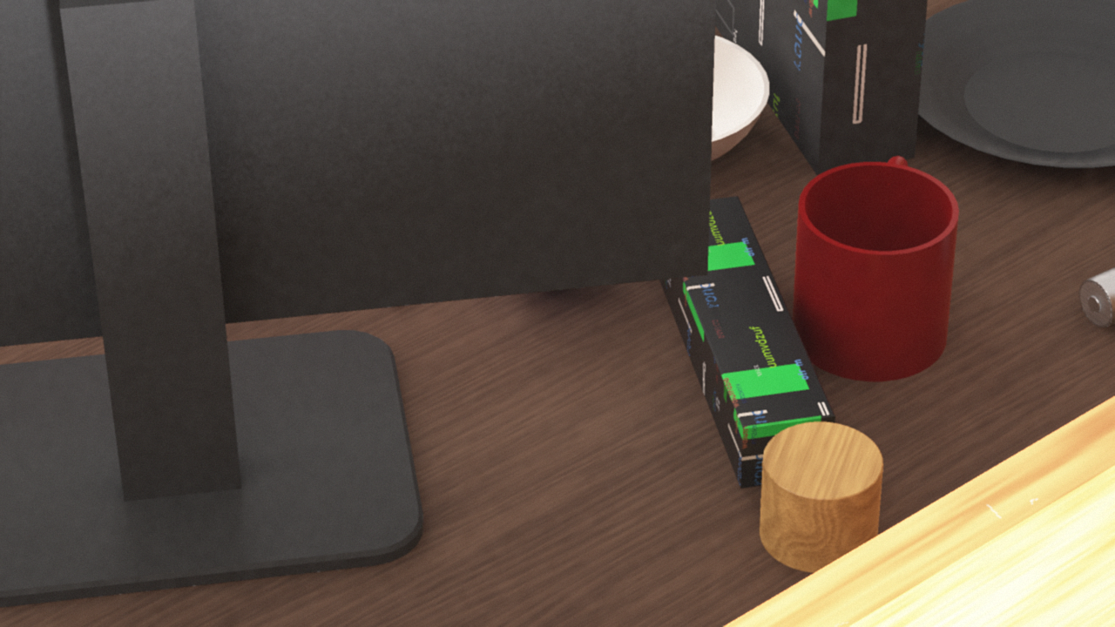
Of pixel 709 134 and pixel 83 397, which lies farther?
pixel 83 397

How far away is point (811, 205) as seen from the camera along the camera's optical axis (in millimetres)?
1454

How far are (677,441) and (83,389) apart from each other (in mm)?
293

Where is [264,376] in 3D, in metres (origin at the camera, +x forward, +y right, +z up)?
(1.441, -0.145, -0.031)

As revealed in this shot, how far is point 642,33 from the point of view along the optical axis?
1.287 m

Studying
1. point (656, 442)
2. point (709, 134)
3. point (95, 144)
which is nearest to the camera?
point (95, 144)

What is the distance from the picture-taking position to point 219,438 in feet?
4.442

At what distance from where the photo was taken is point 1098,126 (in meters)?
1.620

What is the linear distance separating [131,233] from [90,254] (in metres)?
0.044

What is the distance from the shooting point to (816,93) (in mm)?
1565

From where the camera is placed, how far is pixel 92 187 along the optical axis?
1.259 m

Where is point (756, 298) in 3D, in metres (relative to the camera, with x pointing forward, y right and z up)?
(1.441, 0.098, 0.008)

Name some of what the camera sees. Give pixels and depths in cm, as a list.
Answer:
- box (745, 344): 141.2 cm

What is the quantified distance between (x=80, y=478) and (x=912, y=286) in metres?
0.410

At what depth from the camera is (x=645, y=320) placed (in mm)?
1491

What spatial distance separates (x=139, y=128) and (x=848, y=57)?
1.488ft

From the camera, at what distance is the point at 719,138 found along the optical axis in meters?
1.553

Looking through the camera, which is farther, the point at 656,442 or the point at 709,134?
the point at 656,442
